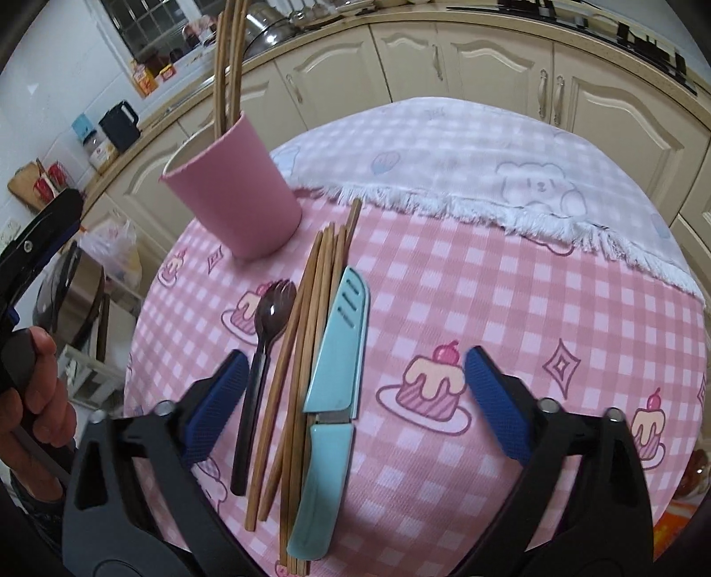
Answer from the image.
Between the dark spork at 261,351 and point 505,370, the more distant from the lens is the dark spork at 261,351.
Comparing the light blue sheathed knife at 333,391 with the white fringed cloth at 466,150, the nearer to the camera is the light blue sheathed knife.
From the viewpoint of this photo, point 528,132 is 215 millimeters away.
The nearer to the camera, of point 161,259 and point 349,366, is point 349,366.
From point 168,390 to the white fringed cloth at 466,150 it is 345 millimeters.
